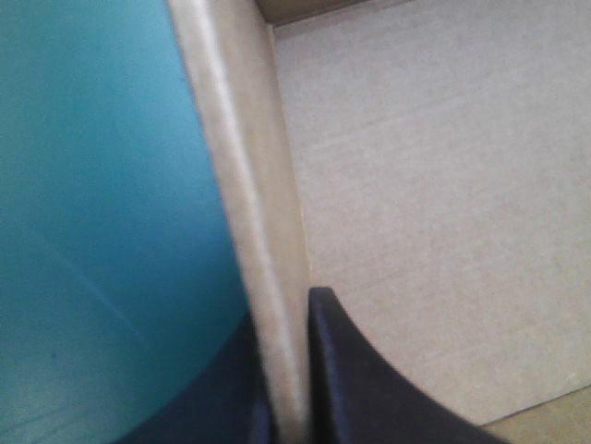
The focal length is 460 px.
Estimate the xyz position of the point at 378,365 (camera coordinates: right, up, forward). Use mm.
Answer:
(15, -29, 79)

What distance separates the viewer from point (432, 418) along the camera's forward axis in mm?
63

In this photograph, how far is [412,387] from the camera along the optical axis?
0.238ft

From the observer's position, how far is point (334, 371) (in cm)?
7.7

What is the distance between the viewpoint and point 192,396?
7.1 centimetres

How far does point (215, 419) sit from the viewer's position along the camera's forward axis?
0.211 ft

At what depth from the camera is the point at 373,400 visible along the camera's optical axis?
6.8cm

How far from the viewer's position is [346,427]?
6.1cm

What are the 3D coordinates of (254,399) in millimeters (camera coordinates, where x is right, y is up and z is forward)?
(-6, -30, 69)

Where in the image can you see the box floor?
(435, 213)

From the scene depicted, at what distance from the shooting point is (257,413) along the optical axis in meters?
0.065

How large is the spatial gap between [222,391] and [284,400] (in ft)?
0.044
